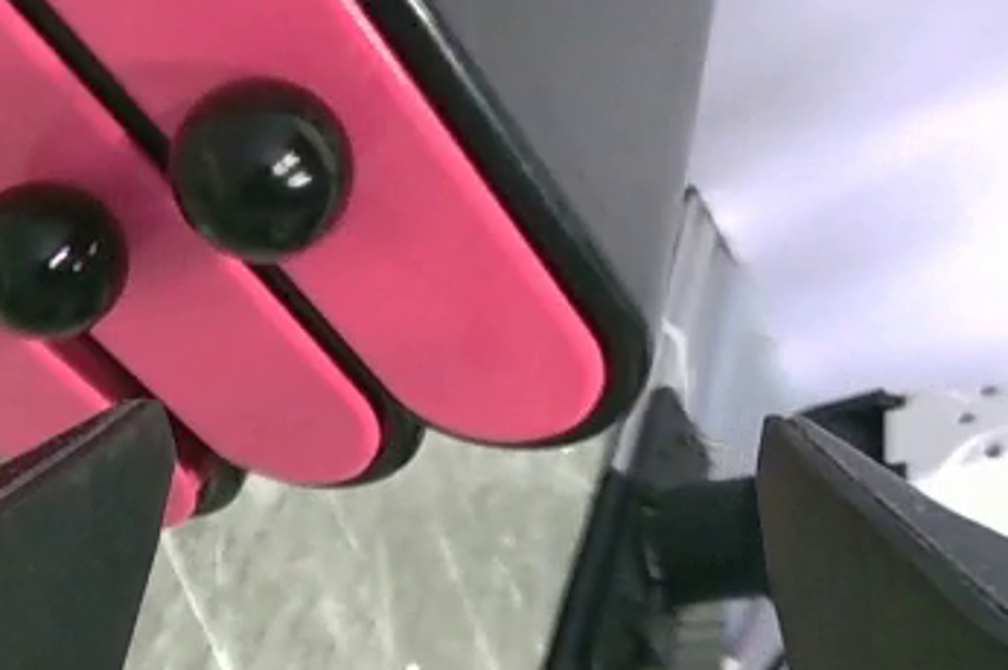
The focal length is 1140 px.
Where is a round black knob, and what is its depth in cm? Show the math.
Position in the image: (263, 170)
Opposite edges: (198, 107), (324, 232)
Size in the image = √((324 - 198)² + (232 - 107)²) = 177 px
True size ≈ 2.9 cm
Distance = focal length · true size / size in the image = 1140 · 2.9 / 177 = 18.7 cm
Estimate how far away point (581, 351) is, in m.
0.223
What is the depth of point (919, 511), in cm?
10.7
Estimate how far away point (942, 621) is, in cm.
8.7
